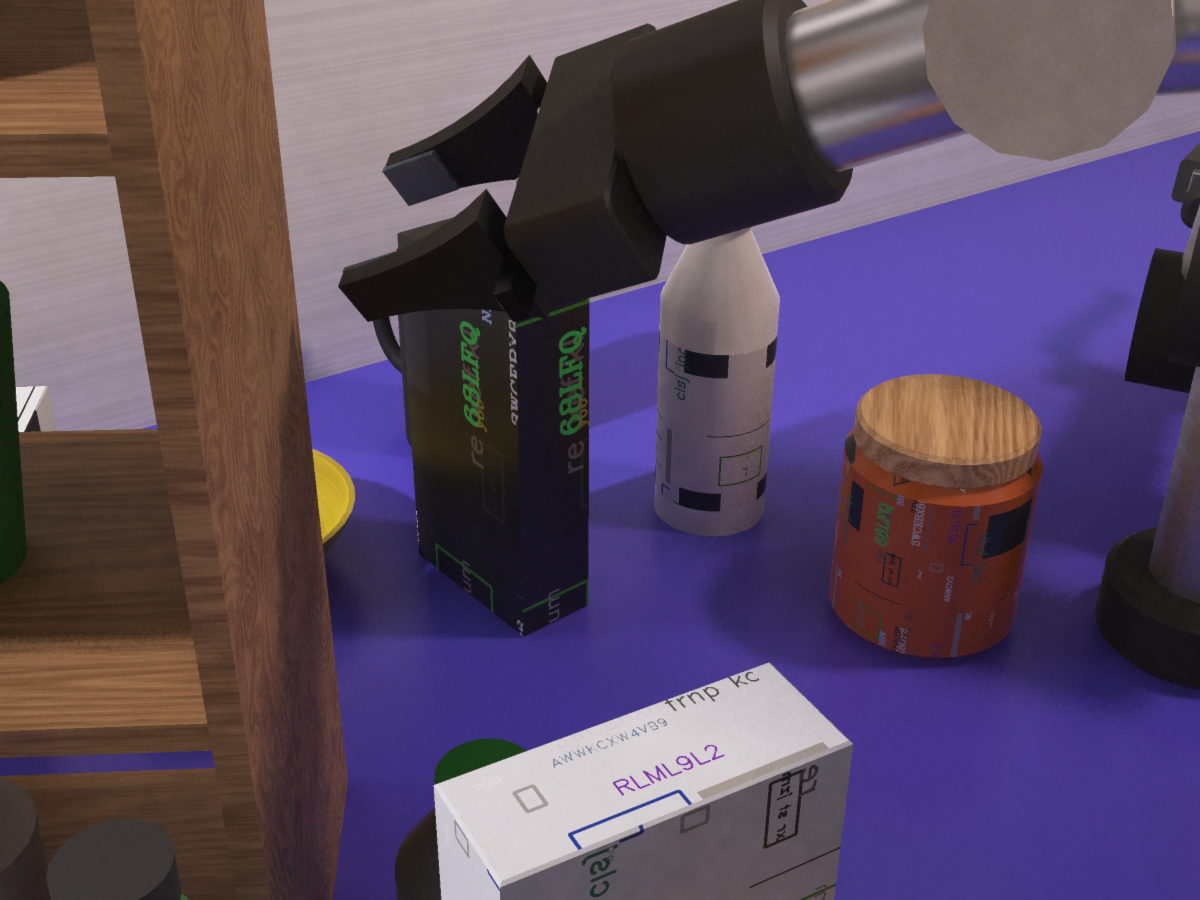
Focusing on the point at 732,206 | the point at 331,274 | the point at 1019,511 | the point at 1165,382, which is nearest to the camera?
the point at 732,206

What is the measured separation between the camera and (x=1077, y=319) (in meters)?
0.966

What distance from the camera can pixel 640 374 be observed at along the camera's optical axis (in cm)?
89.5

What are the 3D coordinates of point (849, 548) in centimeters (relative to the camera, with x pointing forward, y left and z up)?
(65.5, -11.1, -4.4)

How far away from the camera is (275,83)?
79.3 cm

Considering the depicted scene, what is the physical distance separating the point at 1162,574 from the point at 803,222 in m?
0.486

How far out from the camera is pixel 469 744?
0.437 metres

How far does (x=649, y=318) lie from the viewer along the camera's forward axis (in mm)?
963

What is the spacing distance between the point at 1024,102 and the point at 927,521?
0.906 ft

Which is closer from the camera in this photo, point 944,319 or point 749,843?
point 749,843

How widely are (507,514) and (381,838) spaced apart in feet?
0.499

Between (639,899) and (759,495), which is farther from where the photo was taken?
(759,495)

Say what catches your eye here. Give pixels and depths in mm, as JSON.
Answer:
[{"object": "bottle", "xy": [715, 386], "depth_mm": 700}, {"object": "box", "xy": [502, 453], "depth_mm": 632}]

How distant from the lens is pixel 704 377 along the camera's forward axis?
69.9 cm

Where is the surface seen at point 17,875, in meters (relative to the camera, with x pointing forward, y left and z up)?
(0.503, 0.199, -0.146)

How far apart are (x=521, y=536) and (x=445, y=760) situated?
219 millimetres

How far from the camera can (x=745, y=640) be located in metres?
0.671

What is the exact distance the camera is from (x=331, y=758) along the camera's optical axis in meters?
0.543
